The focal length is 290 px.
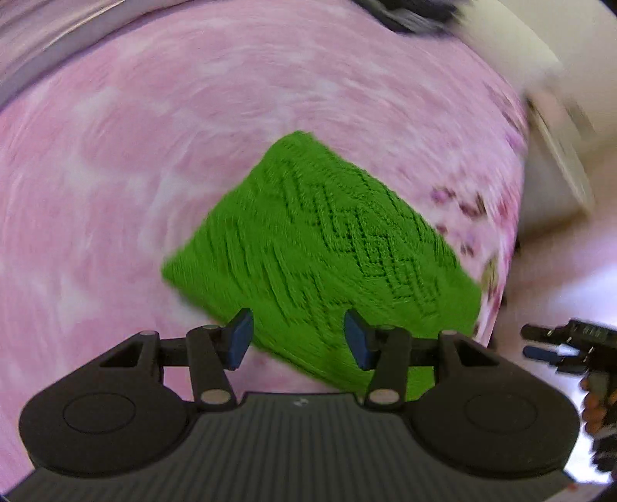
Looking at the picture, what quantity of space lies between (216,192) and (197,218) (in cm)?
3.7

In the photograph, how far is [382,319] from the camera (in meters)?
0.247

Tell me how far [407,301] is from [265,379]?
5.89 inches

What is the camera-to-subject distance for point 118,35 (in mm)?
319

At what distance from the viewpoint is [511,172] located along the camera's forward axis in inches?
19.60

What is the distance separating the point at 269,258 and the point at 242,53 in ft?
1.152

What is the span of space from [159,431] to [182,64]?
44.5 centimetres

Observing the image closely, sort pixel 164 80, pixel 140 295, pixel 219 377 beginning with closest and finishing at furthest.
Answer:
pixel 219 377 < pixel 140 295 < pixel 164 80

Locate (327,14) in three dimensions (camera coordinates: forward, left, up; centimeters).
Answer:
(49.7, -6.1, 54.0)

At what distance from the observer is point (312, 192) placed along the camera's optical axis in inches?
10.19

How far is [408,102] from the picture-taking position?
0.459 m

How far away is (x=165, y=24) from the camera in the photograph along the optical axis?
14.11 inches

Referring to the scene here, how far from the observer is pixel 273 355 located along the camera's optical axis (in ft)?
0.789

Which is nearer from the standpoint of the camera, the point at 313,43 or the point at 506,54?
the point at 313,43

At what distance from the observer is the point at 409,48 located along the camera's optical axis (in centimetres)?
54.5

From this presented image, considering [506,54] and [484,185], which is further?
[506,54]

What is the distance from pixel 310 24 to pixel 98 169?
1.619 ft

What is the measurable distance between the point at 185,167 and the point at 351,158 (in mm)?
211

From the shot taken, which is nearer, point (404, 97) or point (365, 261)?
point (365, 261)

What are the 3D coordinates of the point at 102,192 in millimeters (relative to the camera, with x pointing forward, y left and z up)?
(246, 208, 61)

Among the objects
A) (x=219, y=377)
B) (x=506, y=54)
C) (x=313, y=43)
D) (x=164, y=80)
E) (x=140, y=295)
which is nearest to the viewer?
(x=219, y=377)

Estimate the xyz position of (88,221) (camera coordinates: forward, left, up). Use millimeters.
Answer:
(233, 215, 29)

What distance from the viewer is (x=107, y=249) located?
23.1 centimetres
